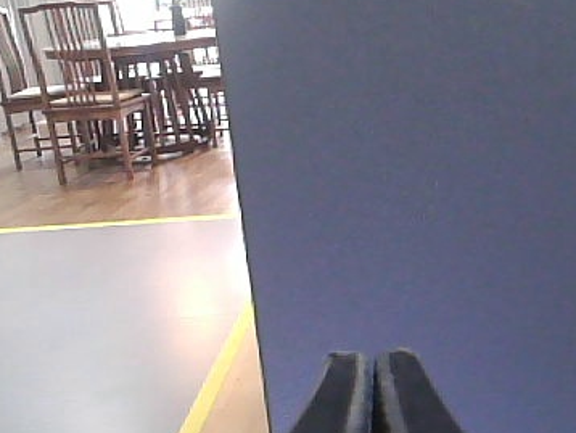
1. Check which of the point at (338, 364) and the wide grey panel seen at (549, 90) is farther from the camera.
The wide grey panel seen at (549, 90)
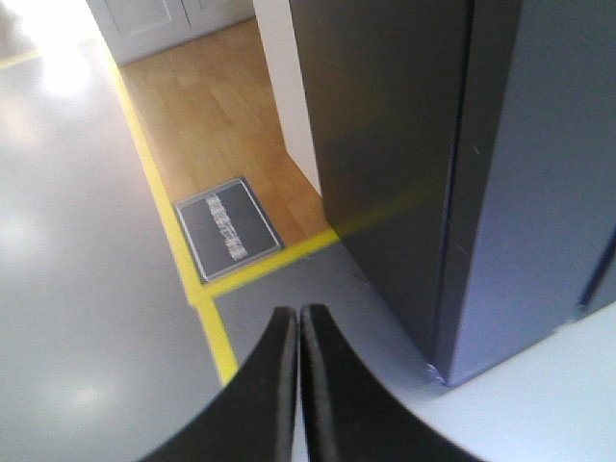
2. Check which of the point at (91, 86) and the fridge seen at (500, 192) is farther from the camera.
The point at (91, 86)
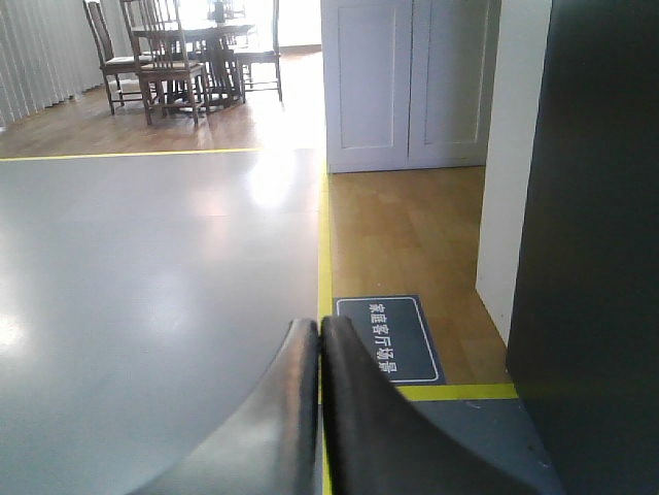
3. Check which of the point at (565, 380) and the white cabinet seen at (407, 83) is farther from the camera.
The white cabinet seen at (407, 83)
